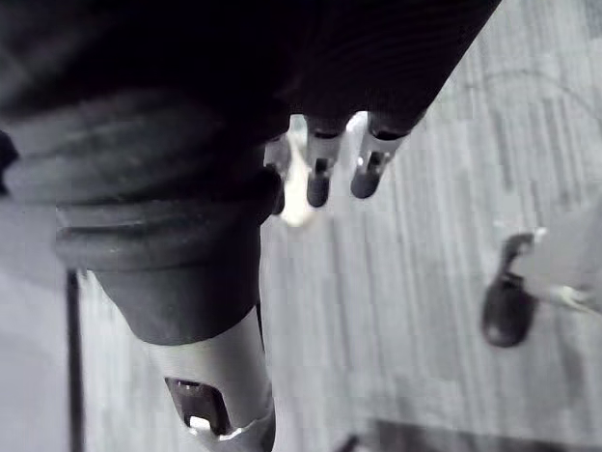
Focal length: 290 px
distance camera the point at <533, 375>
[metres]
0.454
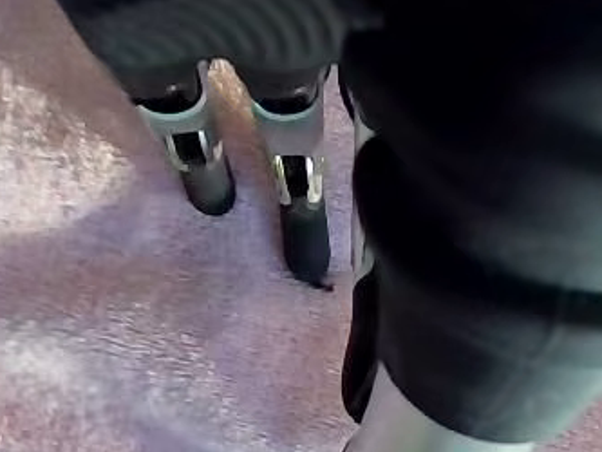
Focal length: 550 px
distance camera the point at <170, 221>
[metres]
0.188
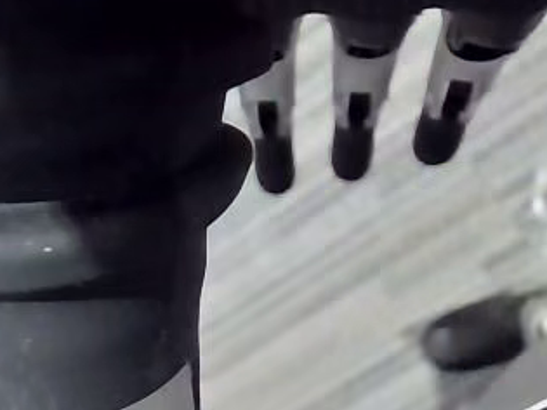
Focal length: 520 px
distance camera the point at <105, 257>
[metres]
0.056
